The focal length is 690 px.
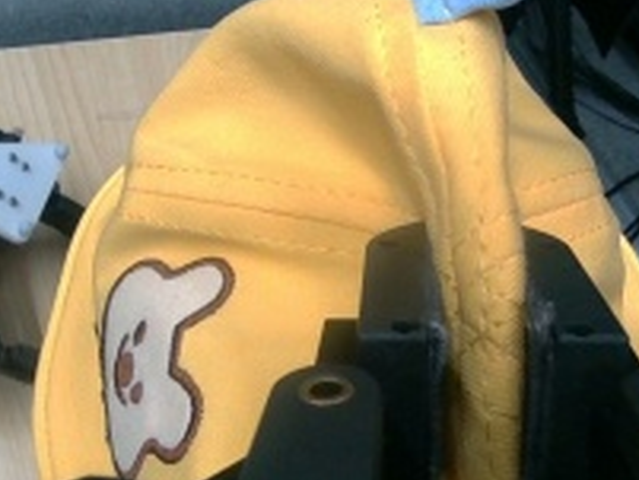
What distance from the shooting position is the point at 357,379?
2.87 inches

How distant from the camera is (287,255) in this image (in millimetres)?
131

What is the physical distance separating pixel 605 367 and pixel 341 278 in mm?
60

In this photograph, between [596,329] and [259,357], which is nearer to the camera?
[596,329]

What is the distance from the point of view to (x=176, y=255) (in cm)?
14.2

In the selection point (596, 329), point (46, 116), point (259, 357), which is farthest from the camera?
point (46, 116)

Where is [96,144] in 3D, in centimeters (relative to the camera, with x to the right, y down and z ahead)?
(-15.6, -6.7, 51.0)

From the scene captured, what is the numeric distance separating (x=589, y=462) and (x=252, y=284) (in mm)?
71

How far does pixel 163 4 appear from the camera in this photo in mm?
1378

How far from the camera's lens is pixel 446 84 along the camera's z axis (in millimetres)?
88

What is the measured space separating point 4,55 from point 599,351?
55.3 cm

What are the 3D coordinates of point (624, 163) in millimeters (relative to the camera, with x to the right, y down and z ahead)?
(687, -172, 1494)

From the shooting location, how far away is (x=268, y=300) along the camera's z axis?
0.128 m

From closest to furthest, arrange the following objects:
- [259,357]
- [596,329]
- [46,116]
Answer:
1. [596,329]
2. [259,357]
3. [46,116]

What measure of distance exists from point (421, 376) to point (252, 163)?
0.069 metres

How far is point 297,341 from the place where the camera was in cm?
12.4

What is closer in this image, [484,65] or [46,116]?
[484,65]

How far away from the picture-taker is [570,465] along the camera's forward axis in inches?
3.05

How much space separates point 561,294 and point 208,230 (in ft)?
0.244

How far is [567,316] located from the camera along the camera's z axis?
0.257ft

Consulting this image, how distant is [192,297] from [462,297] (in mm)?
63

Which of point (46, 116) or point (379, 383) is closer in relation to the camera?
point (379, 383)

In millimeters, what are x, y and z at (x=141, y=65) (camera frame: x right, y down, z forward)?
(-137, -136, 559)
